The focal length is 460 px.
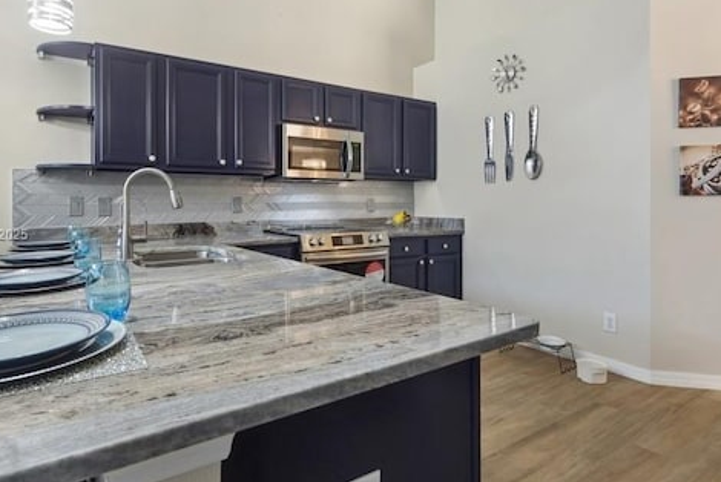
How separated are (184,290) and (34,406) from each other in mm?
741

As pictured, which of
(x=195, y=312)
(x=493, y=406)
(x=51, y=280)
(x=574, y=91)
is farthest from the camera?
(x=574, y=91)

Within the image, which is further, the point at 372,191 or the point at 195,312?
the point at 372,191

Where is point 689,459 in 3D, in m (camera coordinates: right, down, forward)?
(1.41, 0.94, 2.15)

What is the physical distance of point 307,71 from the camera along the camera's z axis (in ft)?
13.2

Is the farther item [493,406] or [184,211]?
[184,211]

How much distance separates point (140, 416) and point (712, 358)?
3445 mm

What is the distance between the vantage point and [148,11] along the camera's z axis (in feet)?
10.4

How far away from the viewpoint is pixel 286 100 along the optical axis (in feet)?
11.6

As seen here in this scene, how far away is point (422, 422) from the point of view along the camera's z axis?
1.01 metres

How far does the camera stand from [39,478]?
40 cm

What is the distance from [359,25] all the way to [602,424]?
374 centimetres

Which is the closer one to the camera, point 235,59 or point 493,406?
point 493,406

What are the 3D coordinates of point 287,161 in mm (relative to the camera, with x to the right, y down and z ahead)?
(-563, -602, 3473)

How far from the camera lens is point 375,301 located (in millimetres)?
1133

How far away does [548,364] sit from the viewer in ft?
11.0

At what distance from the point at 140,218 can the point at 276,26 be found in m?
1.97

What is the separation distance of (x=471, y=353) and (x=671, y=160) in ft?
9.25

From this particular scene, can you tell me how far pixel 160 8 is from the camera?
3237mm

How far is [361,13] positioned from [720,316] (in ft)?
12.0

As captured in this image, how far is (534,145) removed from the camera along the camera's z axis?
142 inches

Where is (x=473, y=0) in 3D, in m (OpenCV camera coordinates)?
(1.05, -2.29, 4.49)

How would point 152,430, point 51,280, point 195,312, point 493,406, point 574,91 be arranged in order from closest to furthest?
point 152,430
point 195,312
point 51,280
point 493,406
point 574,91
